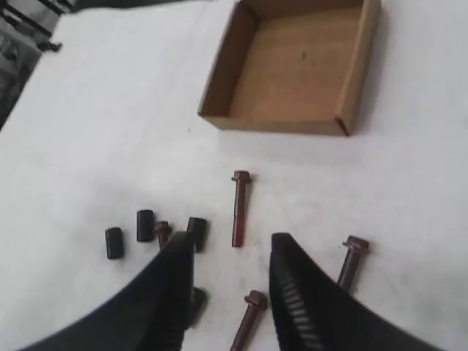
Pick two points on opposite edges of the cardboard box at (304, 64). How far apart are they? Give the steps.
Real size ~ 15.7 cm
Endpoints: (215, 60), (366, 68)
Size in the image = sqrt((366 - 215)**2 + (68 - 60)**2) = 151 px
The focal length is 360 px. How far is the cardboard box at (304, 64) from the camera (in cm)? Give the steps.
Depth = focal length * real size / size in the image = 360 * 15.7 / 151 = 37.4 cm
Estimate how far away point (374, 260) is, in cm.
27.1
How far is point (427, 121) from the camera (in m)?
0.289
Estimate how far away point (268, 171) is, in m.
0.349
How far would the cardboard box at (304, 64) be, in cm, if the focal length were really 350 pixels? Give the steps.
Depth = focal length * real size / size in the image = 350 * 15.7 / 151 = 36.4 cm
